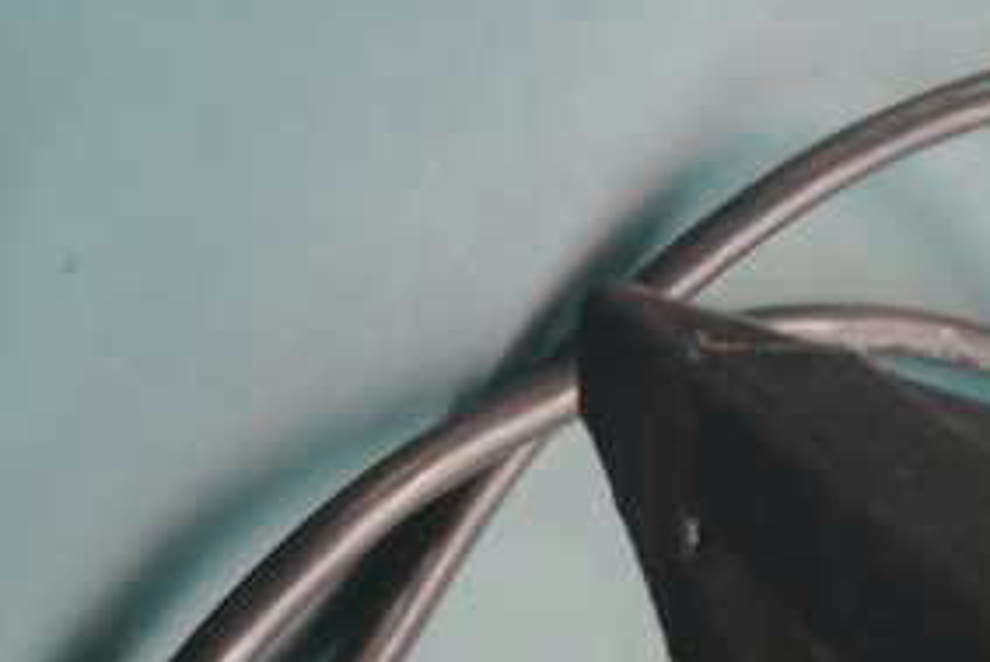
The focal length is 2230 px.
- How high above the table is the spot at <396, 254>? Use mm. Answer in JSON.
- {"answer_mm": 0}
